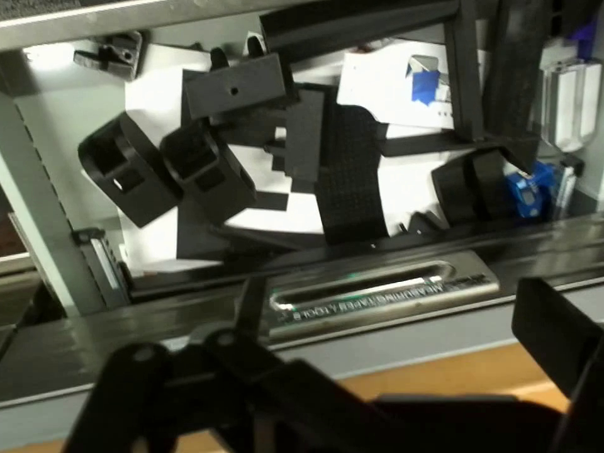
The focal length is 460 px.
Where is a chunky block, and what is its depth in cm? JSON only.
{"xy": [143, 192], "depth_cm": 37.9}
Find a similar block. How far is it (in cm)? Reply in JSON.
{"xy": [224, 187], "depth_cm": 38.8}
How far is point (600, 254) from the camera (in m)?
0.374
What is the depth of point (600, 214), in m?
0.426
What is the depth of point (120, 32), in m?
0.300
